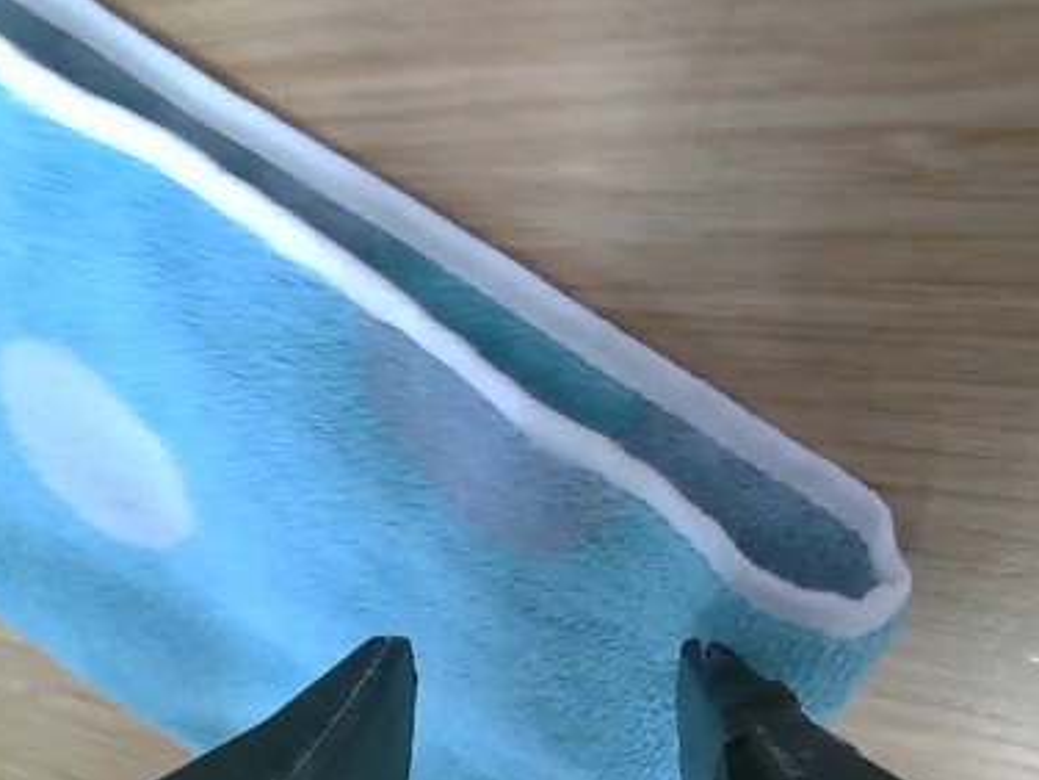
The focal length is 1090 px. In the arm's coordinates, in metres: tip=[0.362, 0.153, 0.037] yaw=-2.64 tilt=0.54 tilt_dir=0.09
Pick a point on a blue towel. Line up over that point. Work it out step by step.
Blue towel: pixel (180, 388)
Going straight down, the gripper lands at: (588, 596)
Gap right in the picture ≈ -0.074 m
Gap up in the picture ≈ 0.015 m
Picture right, in the arm's axes = (cos(yaw), sin(yaw)) = (cos(-2.64), sin(-2.64)) = (-0.877, -0.481)
Picture up, in the arm's axes = (-sin(yaw), cos(yaw)) = (0.481, -0.877)
Move = gap right * picture right + gap up * picture up = -0.074 * (-0.877, -0.481) + 0.015 * (0.481, -0.877) = (0.072, 0.022) m
New position = tip + move = (0.362, 0.153) + (0.072, 0.022) = (0.434, 0.175) m
Length of the move = sqrt(0.072^2 + 0.022^2) = 0.075 m
Lined up to begin with (within 0.02 m)? 0.075 >= 0.02, so no
